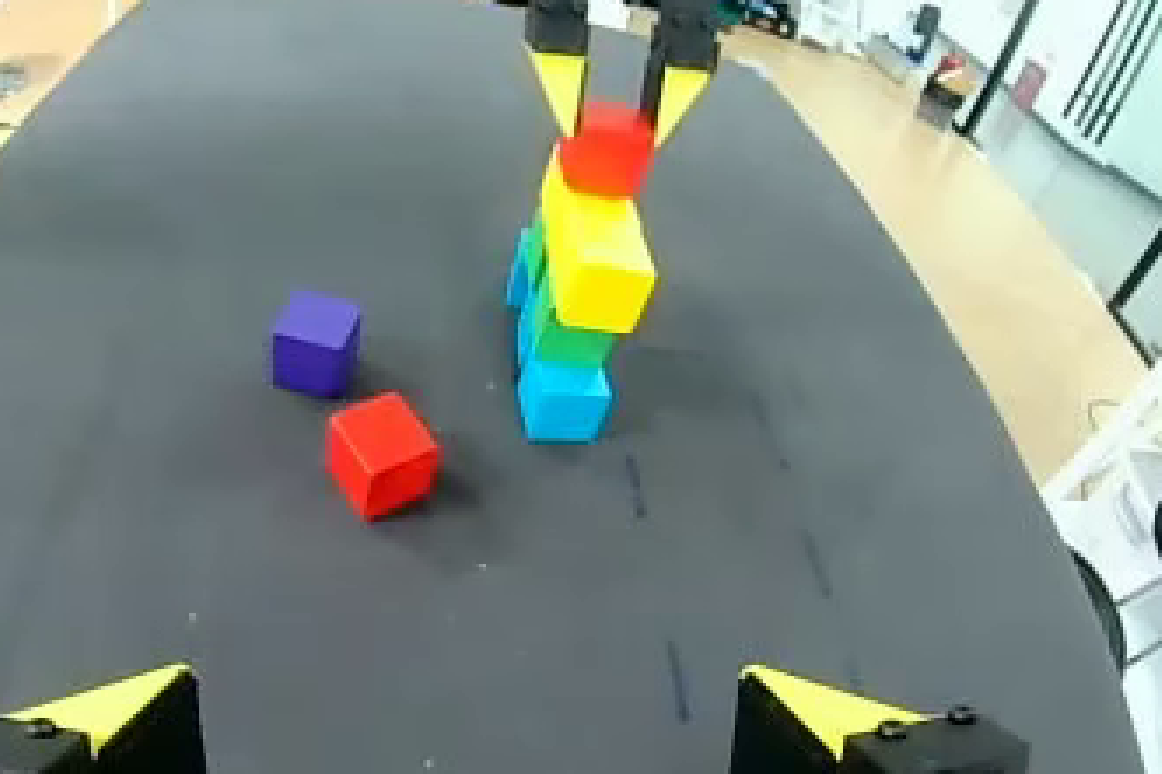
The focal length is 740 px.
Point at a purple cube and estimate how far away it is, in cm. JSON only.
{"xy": [313, 341], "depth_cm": 28.8}
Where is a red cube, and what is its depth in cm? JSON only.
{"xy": [383, 453], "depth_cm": 26.1}
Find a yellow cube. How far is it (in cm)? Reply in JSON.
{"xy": [593, 236], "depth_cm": 27.3}
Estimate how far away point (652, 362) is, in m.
0.370
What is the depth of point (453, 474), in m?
0.298
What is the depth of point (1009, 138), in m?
3.450
